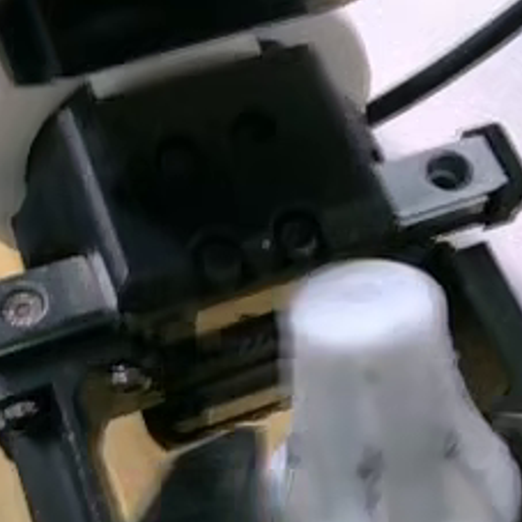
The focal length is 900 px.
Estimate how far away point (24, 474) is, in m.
0.12
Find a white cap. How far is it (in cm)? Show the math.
Position in the image: (392, 484)
Edges: (267, 487), (520, 487)
Span in pixels = 520 − 267 = 253 px
True span ≈ 2.4 cm
Depth = focal length × true span ÷ span in pixels = 900 × 2.4 ÷ 253 = 8.5 cm
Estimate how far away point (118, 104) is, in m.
0.12
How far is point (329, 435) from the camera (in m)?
0.08
